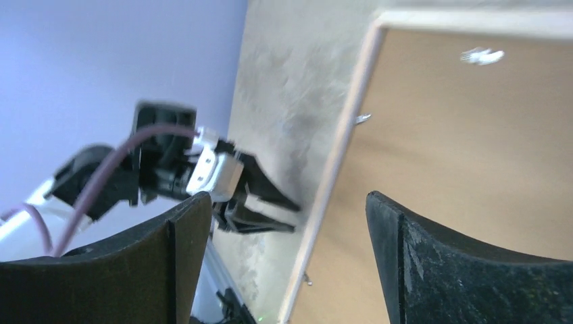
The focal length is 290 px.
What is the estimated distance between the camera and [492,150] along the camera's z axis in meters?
0.220

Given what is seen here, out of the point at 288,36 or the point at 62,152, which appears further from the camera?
the point at 62,152

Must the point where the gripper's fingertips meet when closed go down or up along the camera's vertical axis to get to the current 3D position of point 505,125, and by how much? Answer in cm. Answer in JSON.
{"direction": "up", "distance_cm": 4.5}

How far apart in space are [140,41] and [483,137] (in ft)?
1.920

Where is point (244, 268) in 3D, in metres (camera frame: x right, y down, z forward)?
(-0.095, 0.201, 0.582)

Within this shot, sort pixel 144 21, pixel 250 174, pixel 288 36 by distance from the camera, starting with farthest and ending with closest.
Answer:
pixel 144 21 → pixel 288 36 → pixel 250 174

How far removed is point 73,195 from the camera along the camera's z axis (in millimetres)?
310

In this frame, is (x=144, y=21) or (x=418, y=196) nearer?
(x=418, y=196)

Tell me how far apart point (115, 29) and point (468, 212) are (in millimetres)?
617

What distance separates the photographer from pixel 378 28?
30.9 cm

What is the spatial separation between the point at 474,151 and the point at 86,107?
624 mm

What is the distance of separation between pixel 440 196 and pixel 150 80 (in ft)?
1.846

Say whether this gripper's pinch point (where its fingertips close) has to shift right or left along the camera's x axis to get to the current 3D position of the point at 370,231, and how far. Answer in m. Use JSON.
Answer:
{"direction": "right", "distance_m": 0.040}

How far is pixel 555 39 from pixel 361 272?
257 mm

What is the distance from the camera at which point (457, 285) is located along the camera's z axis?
0.226 ft

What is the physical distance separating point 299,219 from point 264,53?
0.299 meters

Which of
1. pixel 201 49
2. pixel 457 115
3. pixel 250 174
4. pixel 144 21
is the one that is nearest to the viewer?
pixel 457 115

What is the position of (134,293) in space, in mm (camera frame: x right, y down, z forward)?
(-41, 33, 76)

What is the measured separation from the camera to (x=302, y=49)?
0.425m

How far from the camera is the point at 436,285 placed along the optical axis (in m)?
0.079

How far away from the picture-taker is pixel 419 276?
0.293 ft

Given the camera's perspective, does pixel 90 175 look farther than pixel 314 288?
No

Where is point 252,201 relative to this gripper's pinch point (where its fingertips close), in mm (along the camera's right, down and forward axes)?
(-53, 32, 258)

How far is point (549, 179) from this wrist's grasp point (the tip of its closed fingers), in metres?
0.177

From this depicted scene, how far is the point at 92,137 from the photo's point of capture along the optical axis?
22.27 inches

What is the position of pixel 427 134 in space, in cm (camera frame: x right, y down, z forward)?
(12.2, -2.9, 26.3)

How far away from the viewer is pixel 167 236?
0.316 feet
